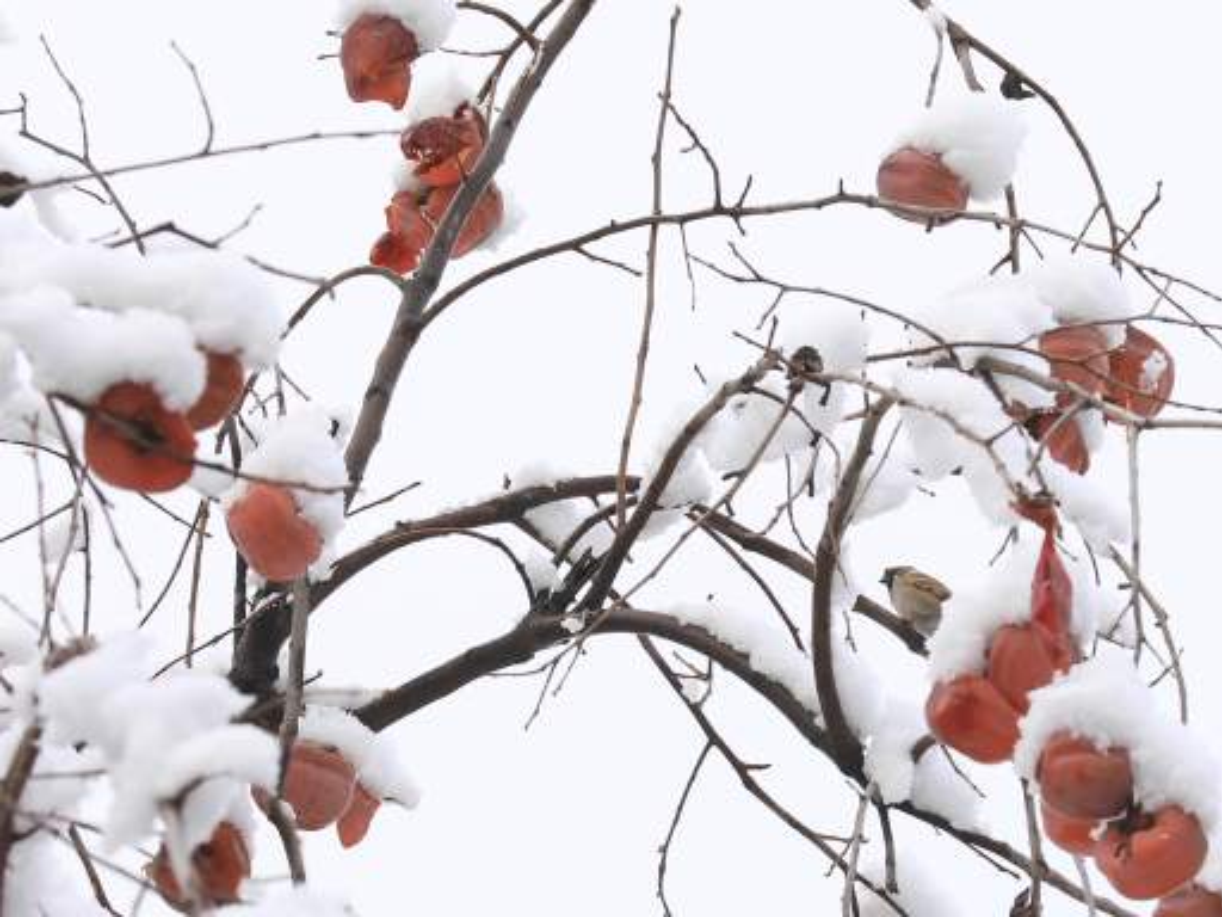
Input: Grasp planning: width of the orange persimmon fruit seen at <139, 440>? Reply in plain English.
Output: Somewhere near 0.07 metres.
